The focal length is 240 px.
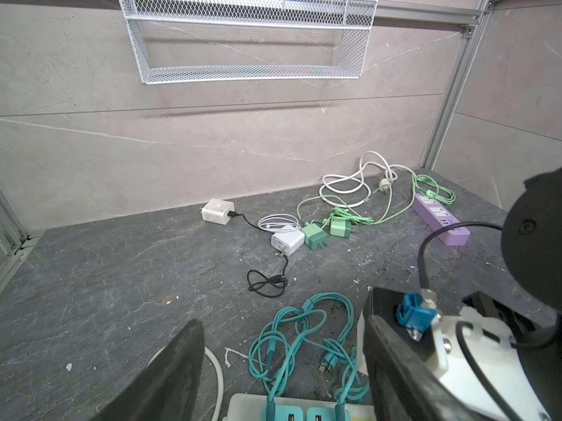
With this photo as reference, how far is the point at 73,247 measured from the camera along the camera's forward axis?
495 millimetres

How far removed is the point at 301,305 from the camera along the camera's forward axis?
397 millimetres

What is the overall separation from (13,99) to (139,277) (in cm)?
38.7

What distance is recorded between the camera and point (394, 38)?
59.9cm

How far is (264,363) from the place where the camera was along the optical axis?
0.330 metres

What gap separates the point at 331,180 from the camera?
2.424ft

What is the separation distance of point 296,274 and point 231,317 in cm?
13.5

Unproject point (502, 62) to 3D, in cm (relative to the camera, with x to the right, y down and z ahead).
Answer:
(60.0, -37.5, 61.0)

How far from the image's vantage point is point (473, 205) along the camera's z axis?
641 millimetres

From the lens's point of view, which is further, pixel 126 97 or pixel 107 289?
pixel 126 97

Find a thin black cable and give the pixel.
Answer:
(268, 282)

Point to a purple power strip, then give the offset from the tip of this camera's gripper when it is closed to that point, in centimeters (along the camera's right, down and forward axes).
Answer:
[440,218], offset (36.8, -3.0, 44.3)

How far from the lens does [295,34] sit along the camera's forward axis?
52.3cm

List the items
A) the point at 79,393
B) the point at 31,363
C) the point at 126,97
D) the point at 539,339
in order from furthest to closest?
the point at 126,97 > the point at 31,363 > the point at 79,393 > the point at 539,339

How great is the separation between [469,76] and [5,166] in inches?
46.61

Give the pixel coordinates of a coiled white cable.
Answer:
[349, 182]

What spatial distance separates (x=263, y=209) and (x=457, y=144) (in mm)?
675

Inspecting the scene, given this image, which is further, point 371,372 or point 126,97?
point 126,97

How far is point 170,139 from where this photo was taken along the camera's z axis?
0.553 m

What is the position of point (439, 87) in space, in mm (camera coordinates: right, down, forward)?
(503, -366, 721)
